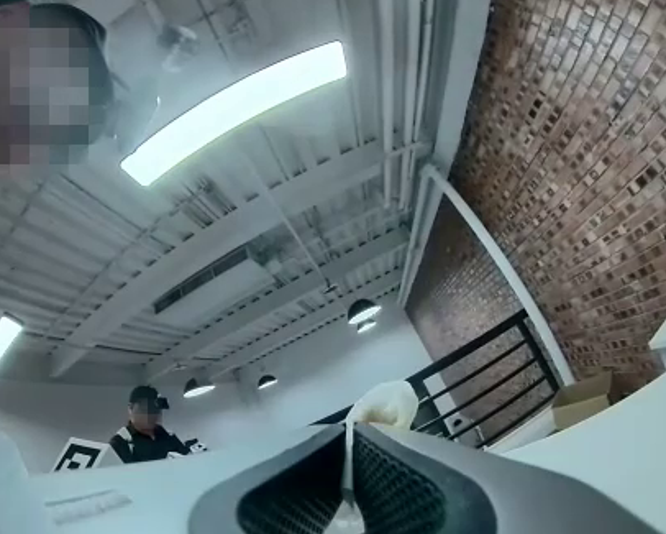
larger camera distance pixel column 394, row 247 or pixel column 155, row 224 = pixel column 394, row 247
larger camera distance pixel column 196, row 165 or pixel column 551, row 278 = pixel column 196, row 165
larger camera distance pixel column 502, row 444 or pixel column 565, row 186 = pixel column 502, row 444
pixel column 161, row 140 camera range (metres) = 0.93
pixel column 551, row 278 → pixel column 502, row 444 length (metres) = 1.24
